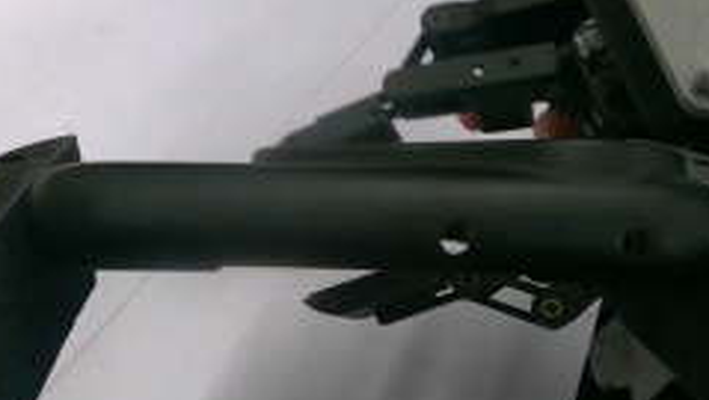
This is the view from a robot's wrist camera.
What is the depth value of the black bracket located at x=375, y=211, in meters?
About 0.079 meters.
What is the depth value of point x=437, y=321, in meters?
About 0.322 meters.
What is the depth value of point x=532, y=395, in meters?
About 0.315 meters.
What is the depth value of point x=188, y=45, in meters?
About 0.377 meters.
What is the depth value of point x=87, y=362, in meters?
About 0.249 meters.
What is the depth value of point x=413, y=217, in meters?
About 0.079 meters.
